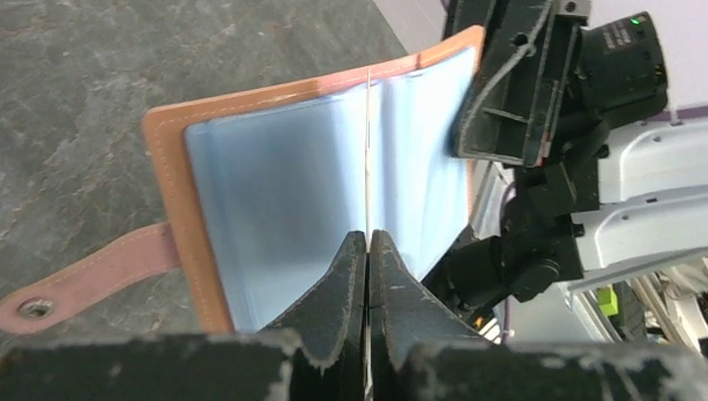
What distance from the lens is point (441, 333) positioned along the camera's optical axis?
0.077 metres

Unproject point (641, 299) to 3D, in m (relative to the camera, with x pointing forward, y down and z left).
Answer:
(1.248, 0.254, -0.735)

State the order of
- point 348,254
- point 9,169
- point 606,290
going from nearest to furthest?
point 348,254
point 9,169
point 606,290

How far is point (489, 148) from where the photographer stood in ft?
0.829

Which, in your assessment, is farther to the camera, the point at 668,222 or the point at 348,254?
the point at 668,222

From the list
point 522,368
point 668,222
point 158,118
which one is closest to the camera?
point 522,368

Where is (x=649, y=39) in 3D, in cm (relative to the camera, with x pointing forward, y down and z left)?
(30.8, -10.4, -19.1)

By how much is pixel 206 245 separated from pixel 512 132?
0.572 feet

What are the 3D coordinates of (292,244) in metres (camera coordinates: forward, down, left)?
(0.182, 0.016, 0.022)

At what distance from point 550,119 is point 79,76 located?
278 mm

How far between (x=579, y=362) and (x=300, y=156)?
0.467 feet

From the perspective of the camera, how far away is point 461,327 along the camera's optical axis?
7.9 centimetres

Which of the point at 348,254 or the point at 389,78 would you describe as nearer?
the point at 348,254

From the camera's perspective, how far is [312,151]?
0.556 ft

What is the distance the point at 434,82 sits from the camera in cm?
19.3

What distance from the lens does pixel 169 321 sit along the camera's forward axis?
0.290 meters

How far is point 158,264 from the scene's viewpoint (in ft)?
0.582

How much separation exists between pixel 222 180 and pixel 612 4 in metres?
0.630

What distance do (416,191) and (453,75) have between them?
0.050m

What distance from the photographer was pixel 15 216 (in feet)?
0.823

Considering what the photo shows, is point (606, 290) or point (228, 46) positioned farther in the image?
point (606, 290)

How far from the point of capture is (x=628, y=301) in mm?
979

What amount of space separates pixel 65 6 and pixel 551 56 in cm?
29.9
